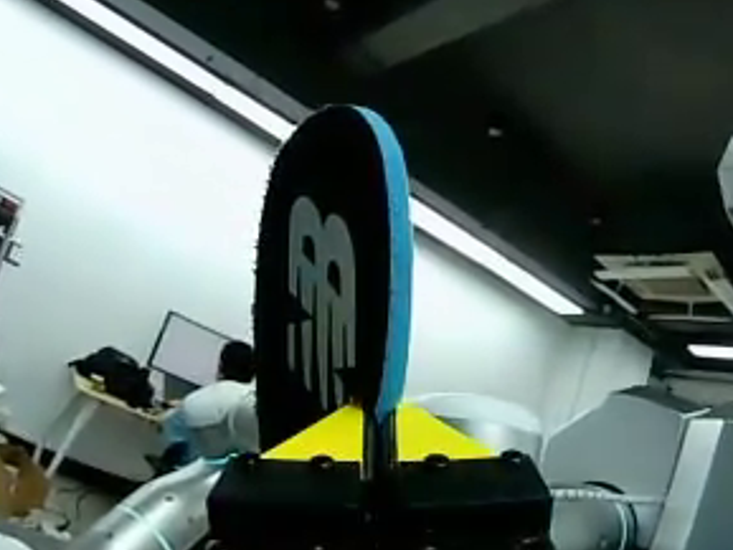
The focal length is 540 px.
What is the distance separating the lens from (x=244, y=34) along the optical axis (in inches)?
114.42

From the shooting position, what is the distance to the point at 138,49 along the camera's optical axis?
2.773 meters

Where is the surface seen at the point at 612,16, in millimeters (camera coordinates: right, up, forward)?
(1252, 1274, 2270)

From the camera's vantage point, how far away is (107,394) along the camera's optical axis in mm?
2366

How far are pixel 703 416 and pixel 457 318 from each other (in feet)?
12.809

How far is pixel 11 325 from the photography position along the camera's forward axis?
2480 millimetres

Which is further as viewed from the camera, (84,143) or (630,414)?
(84,143)

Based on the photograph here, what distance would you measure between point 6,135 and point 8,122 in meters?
0.075

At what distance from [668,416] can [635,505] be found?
0.107 m

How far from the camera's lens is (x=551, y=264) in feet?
14.083

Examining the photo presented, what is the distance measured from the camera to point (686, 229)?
3339 mm

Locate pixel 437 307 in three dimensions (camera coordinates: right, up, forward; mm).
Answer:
(556, -265, 4200)

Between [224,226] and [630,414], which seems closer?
[630,414]

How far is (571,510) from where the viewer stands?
46.1cm

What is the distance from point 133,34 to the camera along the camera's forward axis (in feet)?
8.347

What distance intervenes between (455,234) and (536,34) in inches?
62.85

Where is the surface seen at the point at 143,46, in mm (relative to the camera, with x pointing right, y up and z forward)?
(-1277, 1244, 2633)

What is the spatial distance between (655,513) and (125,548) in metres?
0.581

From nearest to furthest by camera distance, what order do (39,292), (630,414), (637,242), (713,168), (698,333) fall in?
(630,414) → (39,292) → (713,168) → (637,242) → (698,333)

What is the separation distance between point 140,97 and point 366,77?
144.1 centimetres

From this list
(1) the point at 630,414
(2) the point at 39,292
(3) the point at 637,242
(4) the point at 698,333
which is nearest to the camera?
(1) the point at 630,414

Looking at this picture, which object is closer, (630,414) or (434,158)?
(630,414)

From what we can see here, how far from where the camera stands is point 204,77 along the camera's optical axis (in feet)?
9.104
